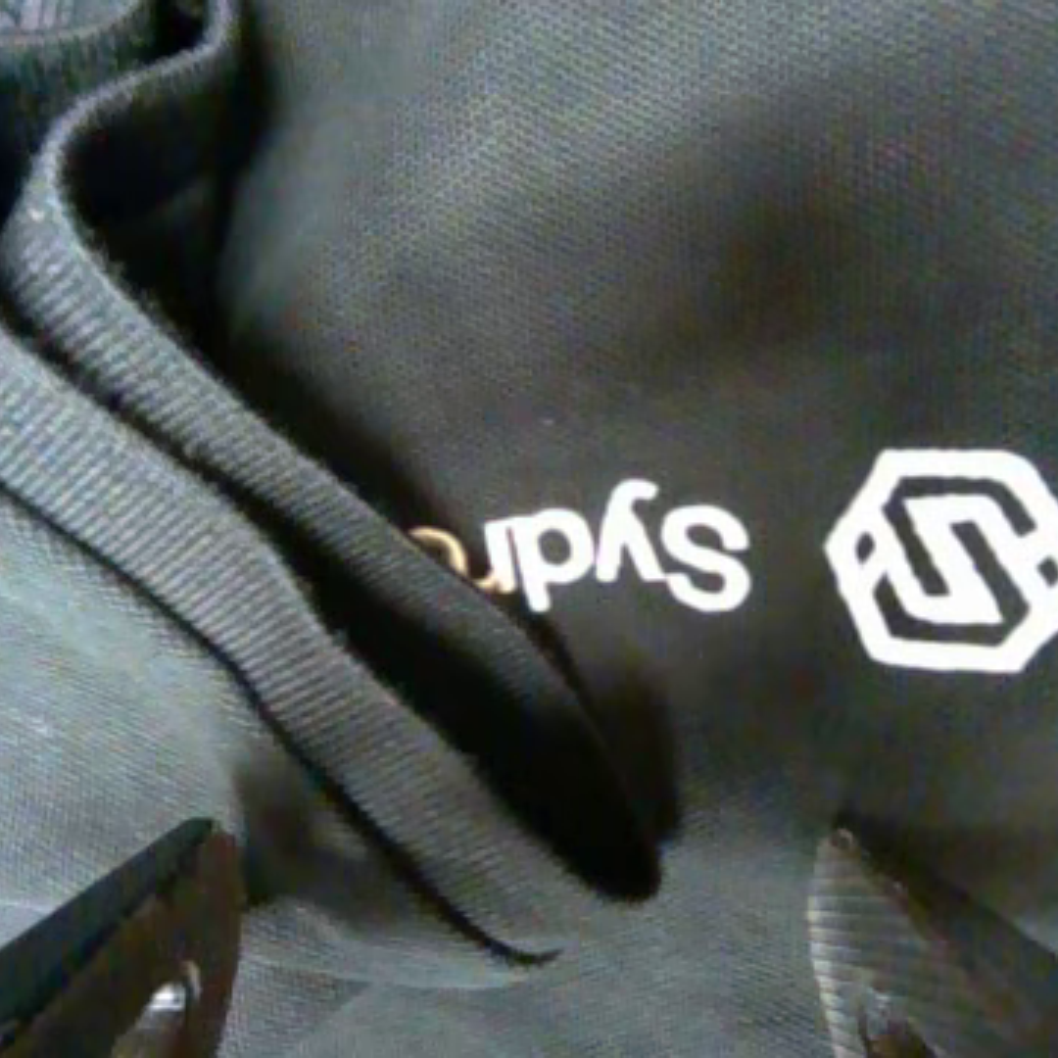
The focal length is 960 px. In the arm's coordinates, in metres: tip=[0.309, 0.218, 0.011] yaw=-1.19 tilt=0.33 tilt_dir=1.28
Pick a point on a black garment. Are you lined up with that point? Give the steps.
Black garment: at (254, 283)
Spot straight below the gripper: (524, 867)
Error right in the picture ~ -0.033 m
Error up in the picture ~ 0.057 m
Picture right, in the arm's axes = (cos(yaw), sin(yaw)) = (cos(-1.19), sin(-1.19)) = (0.372, -0.928)
Picture up, in the arm's axes = (-sin(yaw), cos(yaw)) = (0.928, 0.372)
Move = error right * picture right + error up * picture up = -0.033 * (0.372, -0.928) + 0.057 * (0.928, 0.372) = (0.041, 0.052) m
Target = tip + move = (0.309, 0.218) + (0.041, 0.052) = (0.350, 0.270) m
Distance to move = sqrt(0.041**2 + 0.052**2) = 0.066 m
Lined up (within 0.02 m)? 0.066 >= 0.02, so no
